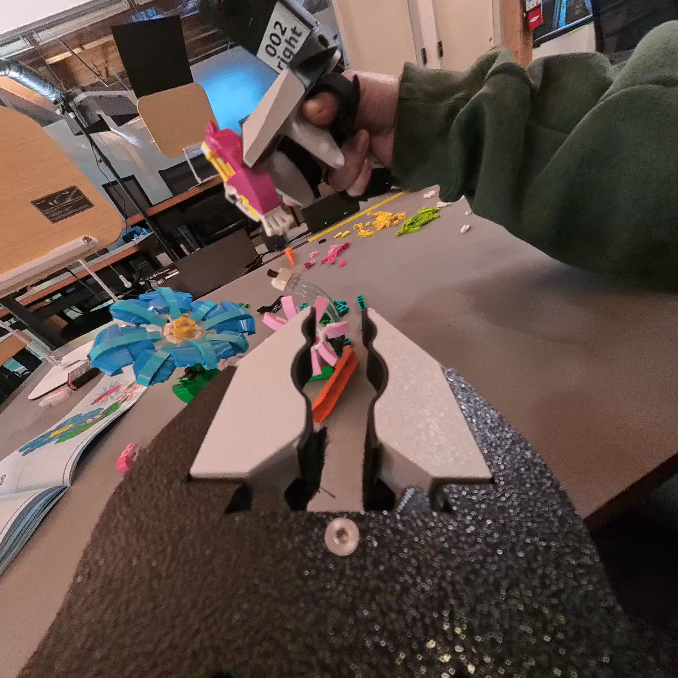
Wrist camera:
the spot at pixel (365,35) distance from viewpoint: 3293 mm.
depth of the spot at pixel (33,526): 228 mm.
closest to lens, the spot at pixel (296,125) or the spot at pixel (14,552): The spot at pixel (296,125).
